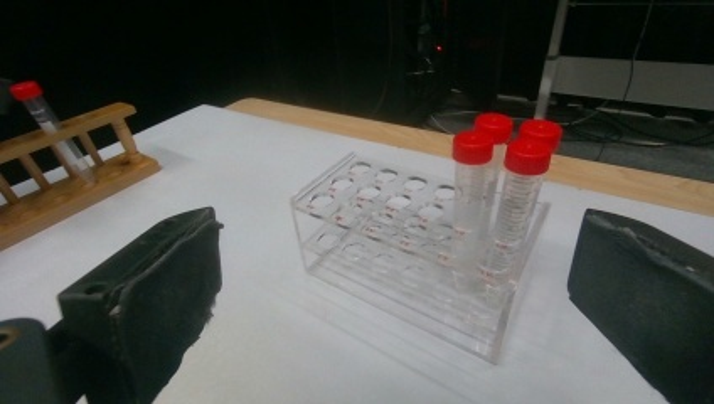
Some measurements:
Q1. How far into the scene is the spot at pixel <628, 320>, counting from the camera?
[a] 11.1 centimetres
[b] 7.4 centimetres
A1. b

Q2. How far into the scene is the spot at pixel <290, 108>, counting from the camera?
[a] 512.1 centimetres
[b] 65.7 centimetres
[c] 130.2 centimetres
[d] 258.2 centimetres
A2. b

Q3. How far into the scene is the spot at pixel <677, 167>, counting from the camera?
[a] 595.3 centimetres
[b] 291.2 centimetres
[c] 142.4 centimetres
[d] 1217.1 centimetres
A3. c

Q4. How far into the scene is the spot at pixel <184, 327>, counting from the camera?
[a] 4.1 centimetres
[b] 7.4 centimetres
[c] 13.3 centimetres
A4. b

